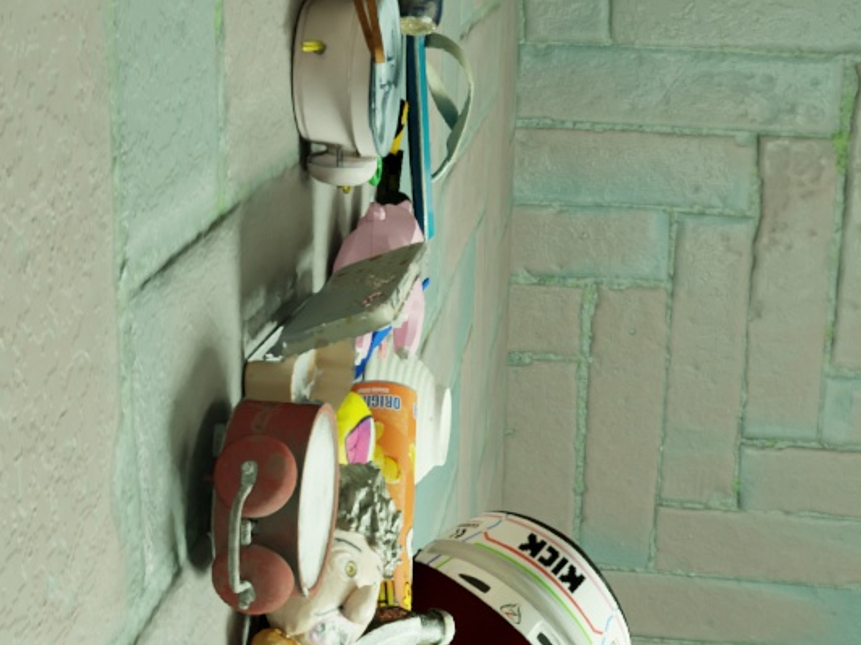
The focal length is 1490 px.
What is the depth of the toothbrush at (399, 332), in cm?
128.8
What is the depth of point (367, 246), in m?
1.17
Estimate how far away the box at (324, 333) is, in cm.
99.2
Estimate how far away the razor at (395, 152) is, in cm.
134.9
